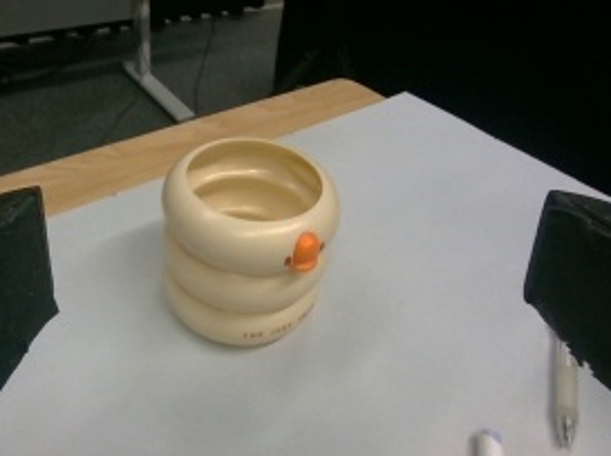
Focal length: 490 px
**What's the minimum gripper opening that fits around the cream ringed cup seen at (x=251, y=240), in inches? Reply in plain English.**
From the image, the width of the cream ringed cup seen at (x=251, y=240) is estimated at 4 in.

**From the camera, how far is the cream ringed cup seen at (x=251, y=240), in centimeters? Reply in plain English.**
The distance between the lens and the cream ringed cup seen at (x=251, y=240) is 25 cm.

